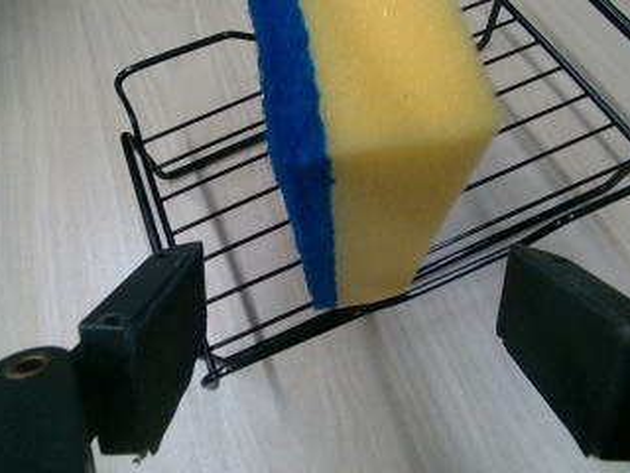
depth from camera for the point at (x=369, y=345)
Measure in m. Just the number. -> 0.19
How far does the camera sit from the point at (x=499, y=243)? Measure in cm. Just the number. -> 20
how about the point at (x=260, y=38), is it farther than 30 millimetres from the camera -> yes
